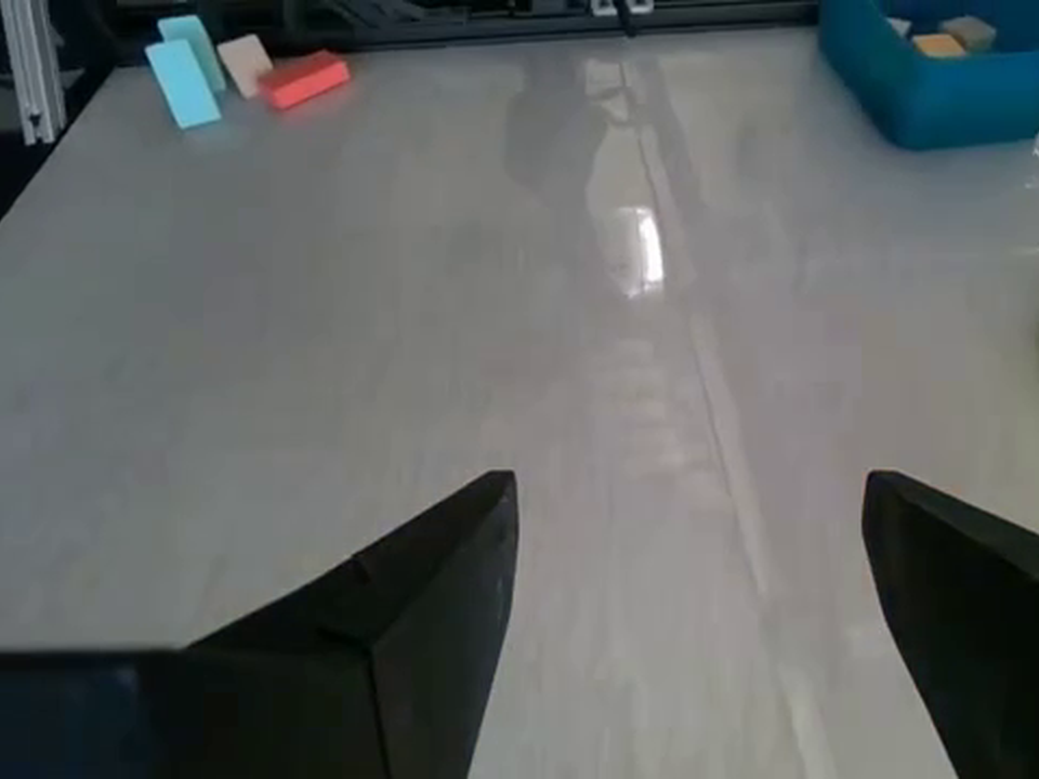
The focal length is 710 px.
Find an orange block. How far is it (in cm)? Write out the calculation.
Location: (312, 74)
Edge pixels: (264, 95), (343, 60)
Size in the image = sqrt((343 - 264)^2 + (95 - 60)^2) = 86 px
True size ≈ 6.5 cm
Depth = focal length * true size / size in the image = 710 * 6.5 / 86 = 53.7 cm
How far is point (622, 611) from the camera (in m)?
0.277
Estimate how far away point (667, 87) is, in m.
0.535
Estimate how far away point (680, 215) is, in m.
0.435
